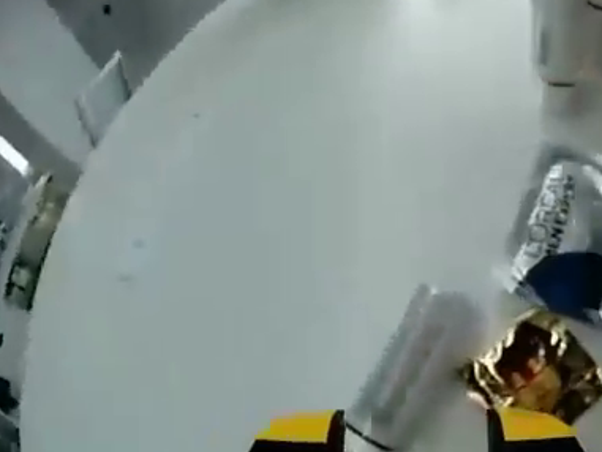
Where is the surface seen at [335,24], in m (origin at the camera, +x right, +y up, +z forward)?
(0.027, 0.293, 0.427)

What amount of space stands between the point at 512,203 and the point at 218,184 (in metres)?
0.26

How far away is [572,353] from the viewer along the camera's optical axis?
0.11m

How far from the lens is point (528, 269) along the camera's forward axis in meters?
0.15

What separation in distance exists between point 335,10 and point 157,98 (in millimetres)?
430

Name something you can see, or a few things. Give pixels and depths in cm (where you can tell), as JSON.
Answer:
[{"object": "shorter white bottle", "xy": [601, 13], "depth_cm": 12.5}, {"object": "clear tube", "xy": [403, 361]}, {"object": "gold sachet", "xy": [538, 364], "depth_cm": 12.1}]

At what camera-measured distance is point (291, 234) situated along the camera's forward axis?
0.24 meters

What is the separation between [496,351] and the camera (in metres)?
0.14

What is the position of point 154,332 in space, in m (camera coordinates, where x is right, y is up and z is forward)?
(-0.142, -0.090, 0.280)

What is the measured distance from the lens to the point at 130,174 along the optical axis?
504mm

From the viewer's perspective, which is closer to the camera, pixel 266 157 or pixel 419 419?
pixel 419 419

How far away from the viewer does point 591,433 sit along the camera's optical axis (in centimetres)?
9.0

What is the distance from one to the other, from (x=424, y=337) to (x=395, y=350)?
0.01 meters

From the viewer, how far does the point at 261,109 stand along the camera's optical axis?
0.37m

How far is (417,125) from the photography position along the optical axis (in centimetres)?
24.0

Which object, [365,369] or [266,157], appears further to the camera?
[266,157]

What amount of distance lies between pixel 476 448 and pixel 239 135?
0.35 m

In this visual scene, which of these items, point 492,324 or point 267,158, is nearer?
point 492,324
